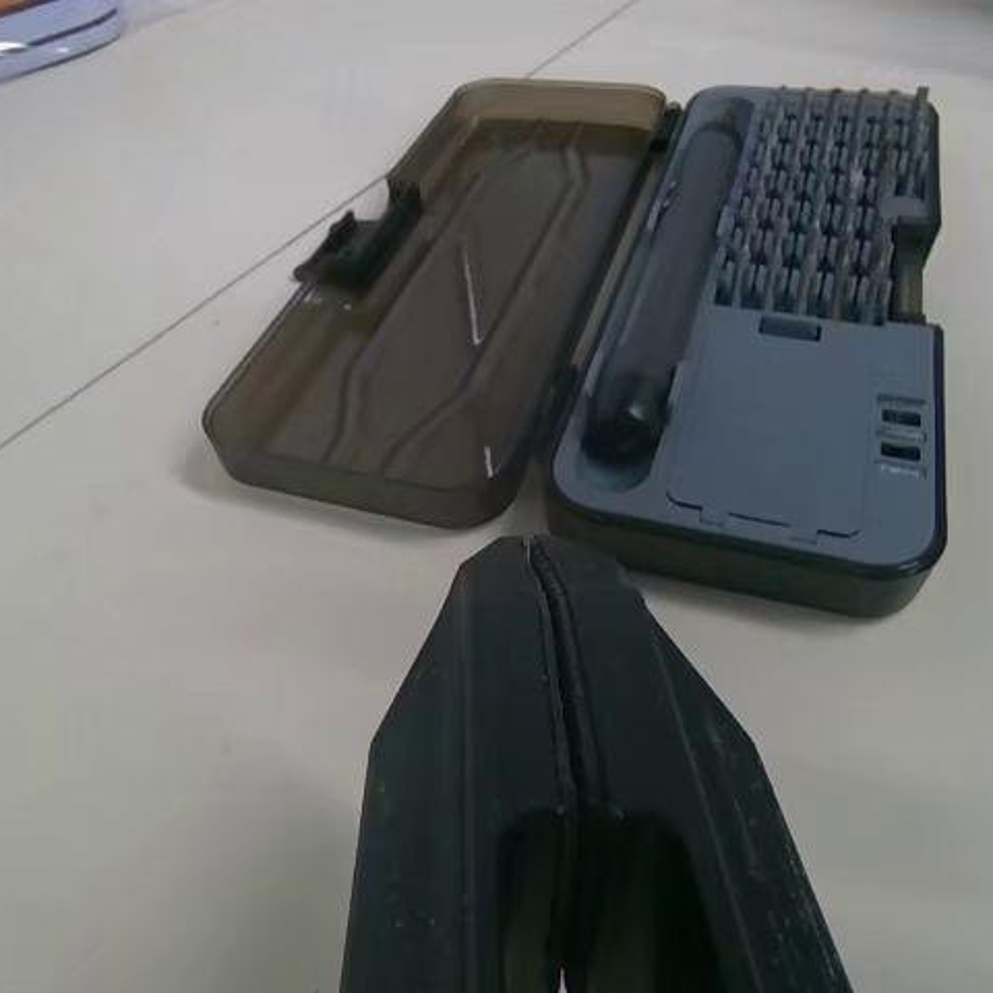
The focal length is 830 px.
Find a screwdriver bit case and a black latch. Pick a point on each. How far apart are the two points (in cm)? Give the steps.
Screwdriver bit case: at (609, 284), depth ~ 24.0 cm
Black latch: at (356, 249), depth ~ 26.4 cm
Gap across the image ~ 7.8 cm
Depth gap = 26.4 - 24.0 = 2.4 cm
Total distance = sqrt(gap across the image**2 + depth gap**2) = sqrt(7.8**2 + 2.4**2) = 8.2 cm
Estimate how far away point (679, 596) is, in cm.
18.2
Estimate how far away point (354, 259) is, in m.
0.259
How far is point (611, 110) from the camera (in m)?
0.309
